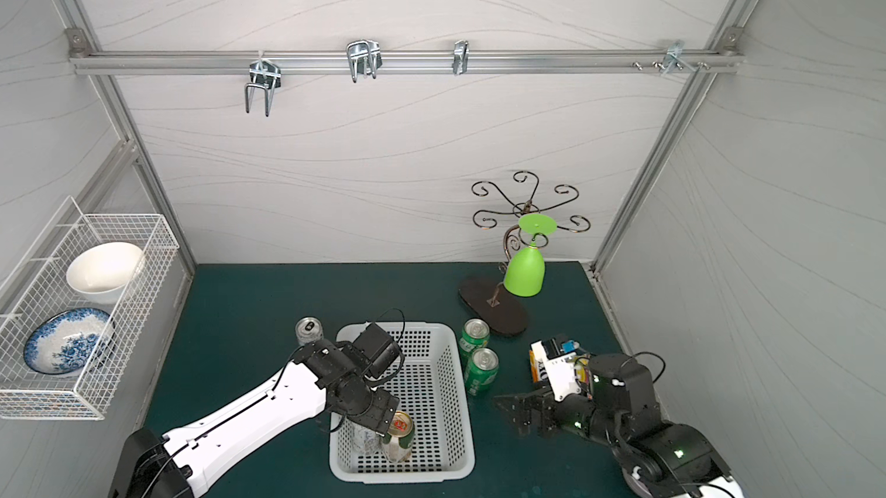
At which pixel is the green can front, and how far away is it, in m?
(483, 363), 0.910 m
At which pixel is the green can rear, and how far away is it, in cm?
(476, 333), 96.0 cm
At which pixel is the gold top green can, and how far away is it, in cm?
(401, 430), 80.1 cm
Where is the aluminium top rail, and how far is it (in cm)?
(651, 59), 81.9 cm
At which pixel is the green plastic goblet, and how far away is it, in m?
(524, 277), 0.940 m
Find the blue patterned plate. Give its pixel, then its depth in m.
(63, 342), 0.664 m
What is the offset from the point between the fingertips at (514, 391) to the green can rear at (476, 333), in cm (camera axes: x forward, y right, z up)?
23.1, -1.4, 8.4
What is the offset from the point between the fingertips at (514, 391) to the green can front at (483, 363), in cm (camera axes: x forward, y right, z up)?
18.1, -0.9, 2.3
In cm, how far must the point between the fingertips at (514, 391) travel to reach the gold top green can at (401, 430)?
22.1
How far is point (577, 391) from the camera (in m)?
0.64
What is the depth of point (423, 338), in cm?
99.5
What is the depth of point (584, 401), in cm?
60.6
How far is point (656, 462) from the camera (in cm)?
48.2
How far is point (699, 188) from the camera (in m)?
0.91
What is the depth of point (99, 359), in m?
0.60
